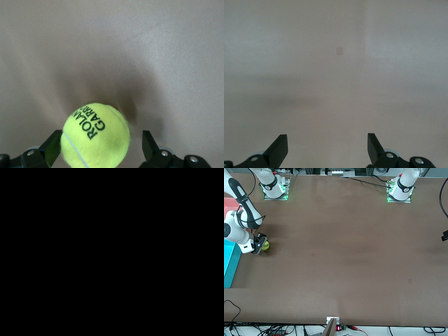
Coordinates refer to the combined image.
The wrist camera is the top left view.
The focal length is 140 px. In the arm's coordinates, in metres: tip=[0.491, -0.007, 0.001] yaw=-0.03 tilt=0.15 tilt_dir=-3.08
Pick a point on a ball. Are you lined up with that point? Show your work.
Ball: pixel (95, 136)
Going straight down, the gripper lands at: (104, 133)
Gap right in the picture ≈ 0.002 m
Gap up in the picture ≈ 0.022 m, after correcting for the viewing angle (in raw pixels, the point is below the landing spot)
Picture right, in the arm's axes = (cos(yaw), sin(yaw)) = (cos(-0.03), sin(-0.03)) = (1.000, -0.030)
Picture up, in the arm's axes = (-sin(yaw), cos(yaw)) = (0.030, 1.000)
Move = gap right × picture right + gap up × picture up = 0.002 × (1.000, -0.030) + 0.022 × (0.030, 1.000) = (0.003, 0.022) m
Goal = tip + move = (0.491, -0.007) + (0.003, 0.022) = (0.494, 0.015) m
Length of the move = √(0.003² + 0.022²) = 0.022 m
Lined up (within 0.02 m)? 0.022 ≥ 0.02, so no
